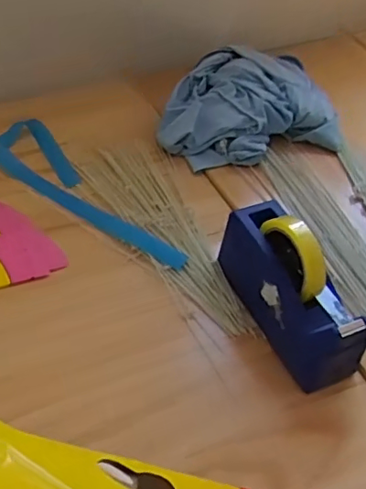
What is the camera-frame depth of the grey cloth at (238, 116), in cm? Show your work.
Opposite edges: (157, 138), (334, 109)
True size across the line of sight ~ 29.4 cm
Size in pixels = sqrt((334 - 157)**2 + (138 - 109)**2) = 179 px
Focal length ~ 560 px
Distance from the camera = focal length * true size / size in pixels = 560 * 29.4 / 179 = 92.0 cm
